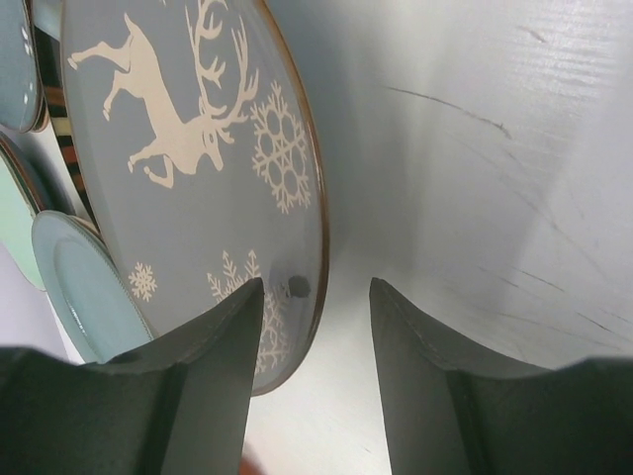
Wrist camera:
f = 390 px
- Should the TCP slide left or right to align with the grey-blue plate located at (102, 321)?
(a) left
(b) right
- (a) left
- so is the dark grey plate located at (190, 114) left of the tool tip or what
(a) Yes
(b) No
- (a) Yes
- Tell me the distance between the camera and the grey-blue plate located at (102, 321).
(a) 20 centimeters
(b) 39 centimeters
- (b) 39 centimeters
